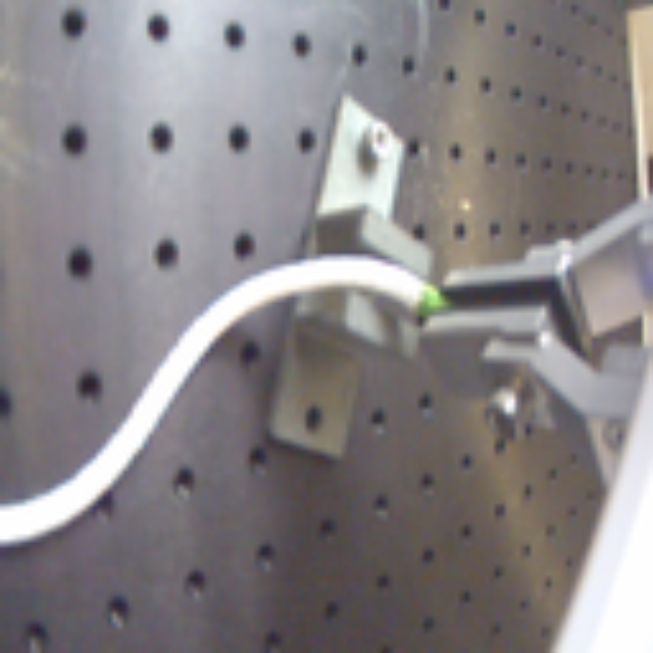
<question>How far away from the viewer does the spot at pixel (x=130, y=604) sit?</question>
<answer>approx. 14.3 centimetres</answer>
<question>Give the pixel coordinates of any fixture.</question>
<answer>(x=339, y=288)</answer>
